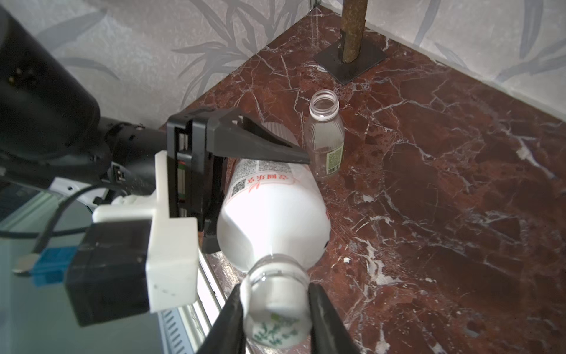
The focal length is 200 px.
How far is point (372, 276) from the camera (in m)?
0.352
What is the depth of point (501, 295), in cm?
30.7
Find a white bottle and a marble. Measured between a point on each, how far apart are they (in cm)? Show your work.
White bottle: at (274, 220), depth ≈ 11.1 cm
Marble: at (445, 196), depth ≈ 37.5 cm
Difference across the image ≈ 32.1 cm
Depth difference = 37.5 - 11.1 = 26.4 cm
Total distance = √(difference across the image² + depth difference²) = √(32.1² + 26.4²) = 41.6 cm
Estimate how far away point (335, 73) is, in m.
0.542
